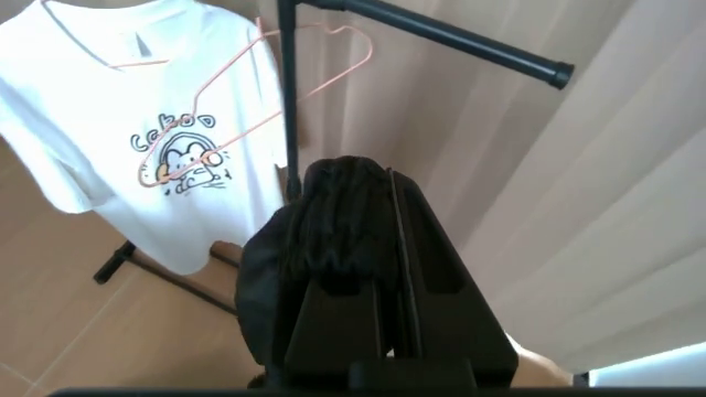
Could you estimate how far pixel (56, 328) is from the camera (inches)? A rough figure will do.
The depth is 49 inches.
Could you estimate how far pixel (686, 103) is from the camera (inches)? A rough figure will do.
The depth is 21 inches.
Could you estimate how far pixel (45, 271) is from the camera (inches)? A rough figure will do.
The depth is 53 inches.
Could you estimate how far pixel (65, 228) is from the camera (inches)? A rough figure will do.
The depth is 58 inches.
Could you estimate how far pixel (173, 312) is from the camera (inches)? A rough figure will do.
The depth is 52 inches.
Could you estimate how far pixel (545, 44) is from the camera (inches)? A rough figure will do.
The depth is 22 inches.
